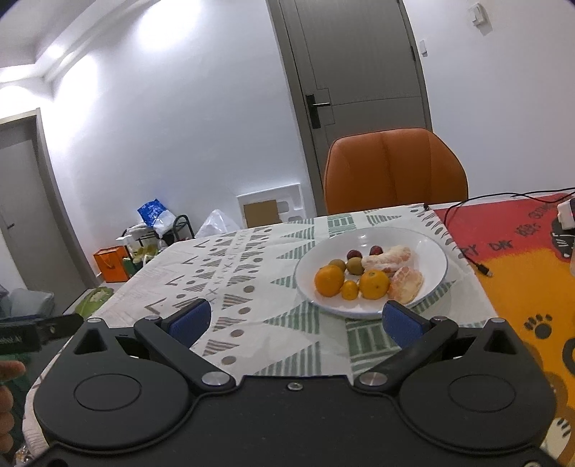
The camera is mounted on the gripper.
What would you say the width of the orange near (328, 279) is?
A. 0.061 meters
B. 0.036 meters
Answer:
B
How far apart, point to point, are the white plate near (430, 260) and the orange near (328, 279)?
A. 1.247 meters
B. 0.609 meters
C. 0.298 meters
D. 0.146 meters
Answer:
D
